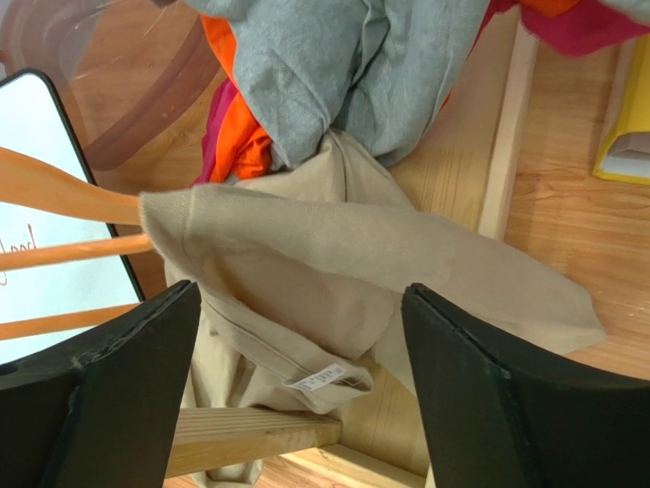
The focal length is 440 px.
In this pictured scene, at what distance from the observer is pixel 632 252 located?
1.132ft

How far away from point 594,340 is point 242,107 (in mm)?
334

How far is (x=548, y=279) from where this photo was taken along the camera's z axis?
0.30 m

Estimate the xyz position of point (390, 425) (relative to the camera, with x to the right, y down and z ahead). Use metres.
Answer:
(0.053, 0.150, 0.364)

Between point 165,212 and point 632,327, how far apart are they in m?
0.34

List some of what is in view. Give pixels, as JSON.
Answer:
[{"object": "hanger", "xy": [5, 178]}, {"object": "shirt", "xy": [329, 254]}]

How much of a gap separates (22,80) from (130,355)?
42.2 centimetres

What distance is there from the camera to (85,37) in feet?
2.39

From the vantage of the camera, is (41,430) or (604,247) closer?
(41,430)

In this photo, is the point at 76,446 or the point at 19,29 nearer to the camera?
the point at 76,446

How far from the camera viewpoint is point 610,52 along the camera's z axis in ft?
1.29

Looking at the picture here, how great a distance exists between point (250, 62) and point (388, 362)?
26.9cm

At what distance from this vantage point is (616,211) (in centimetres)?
35.7

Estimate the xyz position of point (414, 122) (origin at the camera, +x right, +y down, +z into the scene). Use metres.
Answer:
(0.062, -0.086, 0.312)

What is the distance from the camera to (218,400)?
0.34m

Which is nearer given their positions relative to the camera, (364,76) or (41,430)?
(41,430)

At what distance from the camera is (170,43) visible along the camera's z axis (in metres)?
0.64

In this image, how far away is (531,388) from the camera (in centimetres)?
6.8
